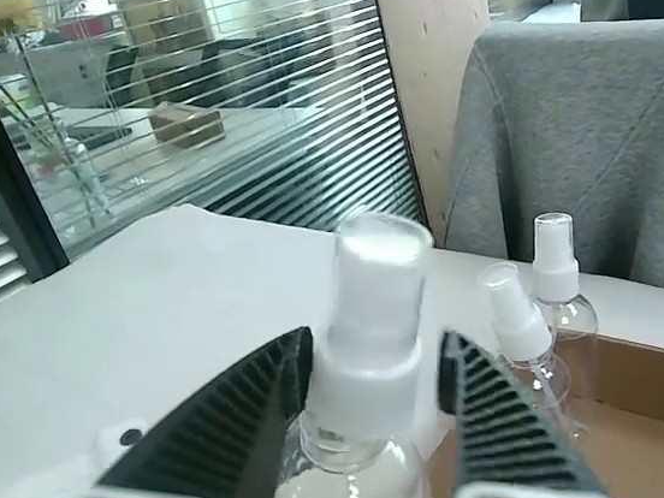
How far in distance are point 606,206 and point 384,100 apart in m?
0.921

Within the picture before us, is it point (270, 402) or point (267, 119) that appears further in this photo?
point (267, 119)

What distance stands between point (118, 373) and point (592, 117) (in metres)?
0.457

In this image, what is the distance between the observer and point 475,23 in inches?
58.46

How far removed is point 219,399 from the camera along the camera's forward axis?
9.8cm

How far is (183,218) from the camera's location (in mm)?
754

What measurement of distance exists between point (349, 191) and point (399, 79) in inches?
11.46

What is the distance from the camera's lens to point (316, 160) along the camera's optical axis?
118.0 cm

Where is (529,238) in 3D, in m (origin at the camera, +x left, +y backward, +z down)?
(-0.202, -0.548, -0.010)

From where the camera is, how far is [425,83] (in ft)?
4.467

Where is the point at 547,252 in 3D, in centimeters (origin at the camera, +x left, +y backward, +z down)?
(-10.9, -27.0, 0.2)

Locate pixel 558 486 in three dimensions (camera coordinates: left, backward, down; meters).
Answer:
(-0.033, -0.077, 0.034)

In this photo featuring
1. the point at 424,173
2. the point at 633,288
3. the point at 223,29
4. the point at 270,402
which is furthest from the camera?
the point at 424,173

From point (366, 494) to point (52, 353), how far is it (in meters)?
0.491

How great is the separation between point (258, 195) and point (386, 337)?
0.968m

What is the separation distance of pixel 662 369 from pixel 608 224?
0.678 ft

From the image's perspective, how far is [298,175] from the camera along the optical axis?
3.747 feet

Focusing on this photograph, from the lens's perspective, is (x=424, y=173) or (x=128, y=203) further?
(x=424, y=173)

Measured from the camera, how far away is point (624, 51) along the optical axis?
1.290 ft

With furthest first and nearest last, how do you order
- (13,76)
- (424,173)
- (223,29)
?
(424,173) → (223,29) → (13,76)

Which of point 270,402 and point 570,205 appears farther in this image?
point 570,205

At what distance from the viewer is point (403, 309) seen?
112 millimetres

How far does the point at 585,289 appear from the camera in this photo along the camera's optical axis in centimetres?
46.0
